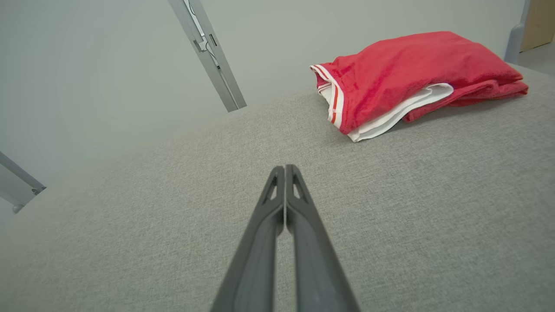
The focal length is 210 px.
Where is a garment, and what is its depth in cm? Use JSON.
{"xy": [408, 78], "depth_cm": 23.7}
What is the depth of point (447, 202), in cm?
17.3
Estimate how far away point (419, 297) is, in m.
0.138
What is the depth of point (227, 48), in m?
0.667
